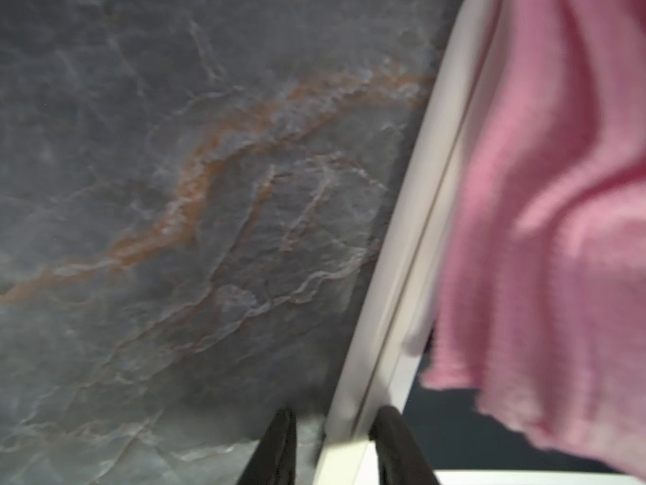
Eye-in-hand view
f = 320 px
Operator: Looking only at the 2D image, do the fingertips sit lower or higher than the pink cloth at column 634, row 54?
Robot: lower
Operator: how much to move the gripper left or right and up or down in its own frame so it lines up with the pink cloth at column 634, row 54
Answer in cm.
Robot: 6.1 right, 9.1 up
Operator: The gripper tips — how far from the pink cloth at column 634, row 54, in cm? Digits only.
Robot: 11.1
